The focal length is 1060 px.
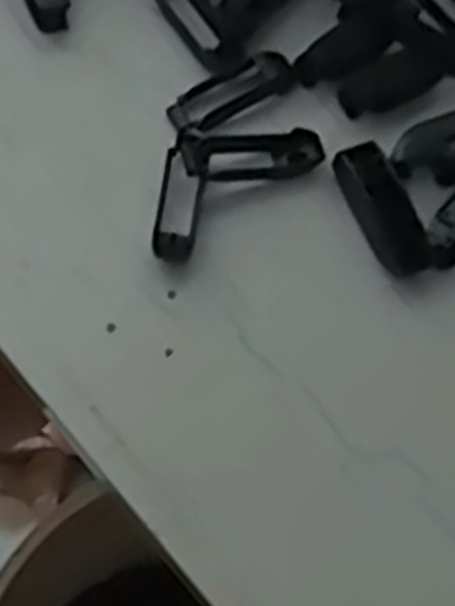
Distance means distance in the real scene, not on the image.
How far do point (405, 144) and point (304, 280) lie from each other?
6.9 cm

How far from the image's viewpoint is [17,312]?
394 mm

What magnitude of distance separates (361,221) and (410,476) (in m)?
0.10

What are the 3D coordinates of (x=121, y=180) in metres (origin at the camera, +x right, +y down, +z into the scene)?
(-0.041, -0.048, 0.411)

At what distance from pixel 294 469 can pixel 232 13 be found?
0.614 ft

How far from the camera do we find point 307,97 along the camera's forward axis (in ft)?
1.44

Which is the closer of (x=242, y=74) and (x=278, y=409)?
(x=278, y=409)

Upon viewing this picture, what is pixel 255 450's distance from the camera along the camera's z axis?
1.259 feet

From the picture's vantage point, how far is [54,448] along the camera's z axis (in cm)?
90.5

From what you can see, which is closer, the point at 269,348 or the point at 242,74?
the point at 269,348

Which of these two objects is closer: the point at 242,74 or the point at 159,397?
the point at 159,397

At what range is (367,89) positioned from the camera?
44.0 centimetres

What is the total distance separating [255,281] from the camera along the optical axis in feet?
1.32

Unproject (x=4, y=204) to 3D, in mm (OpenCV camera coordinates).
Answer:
(-88, -39, 412)

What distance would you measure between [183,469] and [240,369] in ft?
0.14

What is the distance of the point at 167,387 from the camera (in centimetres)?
38.7

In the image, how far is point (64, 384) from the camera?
388 mm

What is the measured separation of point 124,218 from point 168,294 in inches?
1.37

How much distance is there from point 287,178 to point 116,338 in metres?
0.10

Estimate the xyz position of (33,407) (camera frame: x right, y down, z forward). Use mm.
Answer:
(-101, 54, 542)

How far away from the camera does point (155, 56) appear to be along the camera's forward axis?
0.43 m
